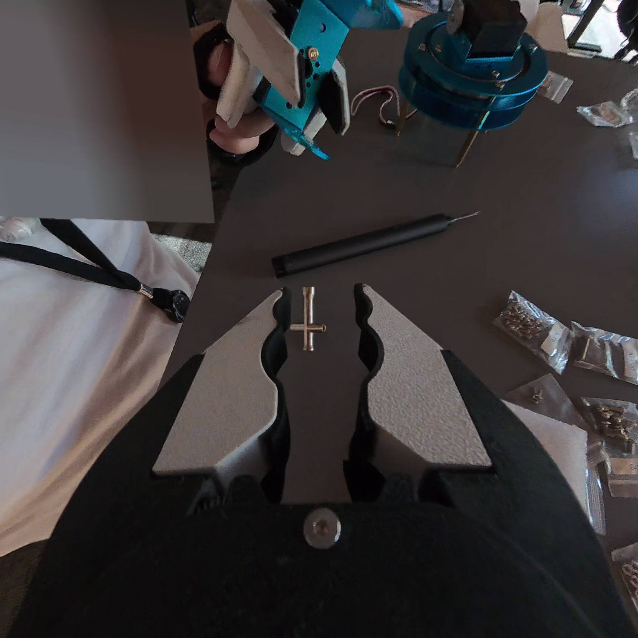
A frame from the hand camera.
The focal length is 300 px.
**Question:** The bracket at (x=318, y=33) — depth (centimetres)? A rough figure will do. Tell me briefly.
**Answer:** About 15 cm.

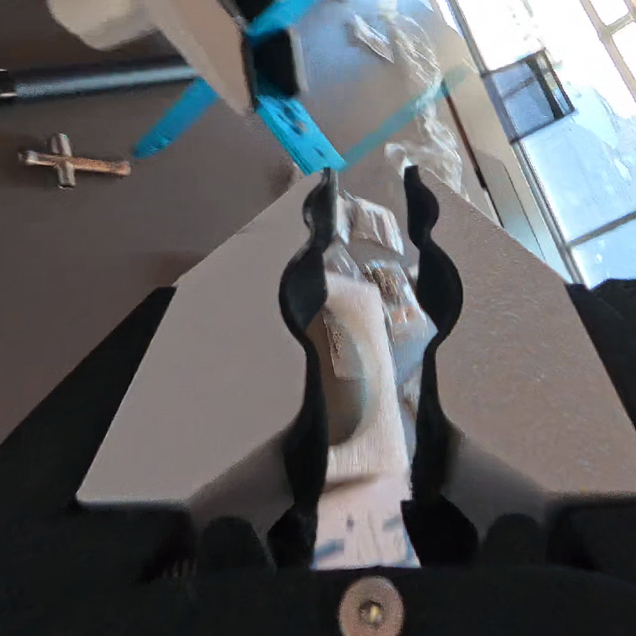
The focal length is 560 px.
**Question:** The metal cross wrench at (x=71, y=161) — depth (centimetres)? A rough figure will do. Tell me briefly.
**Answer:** About 26 cm.

